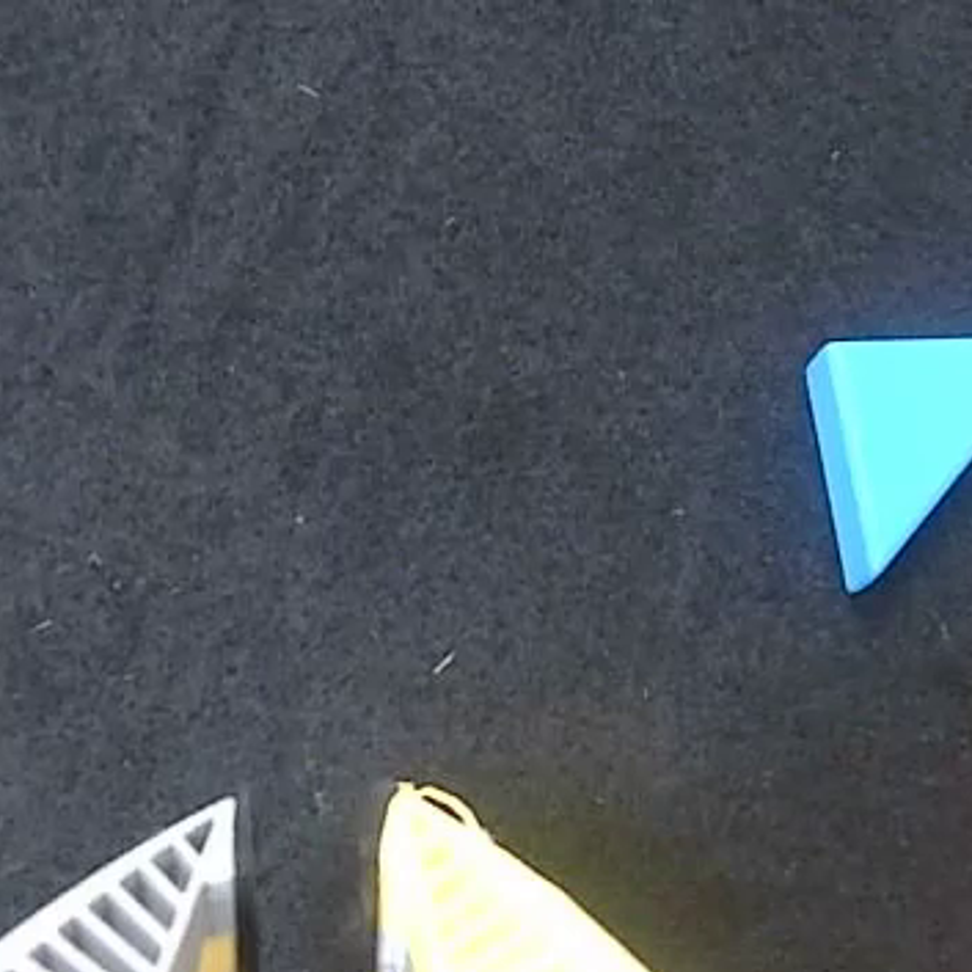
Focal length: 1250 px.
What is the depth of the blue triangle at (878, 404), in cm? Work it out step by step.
True size ≈ 2.4 cm
Endpoints: (816, 355), (963, 472)
Apparent size = √((963 - 816)² + (472 - 355)²) = 188 px
Depth = focal length × true size / apparent size = 1250 × 2.4 / 188 = 16.0 cm
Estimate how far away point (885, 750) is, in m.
0.161
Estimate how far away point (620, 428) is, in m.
0.173
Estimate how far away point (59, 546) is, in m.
0.166
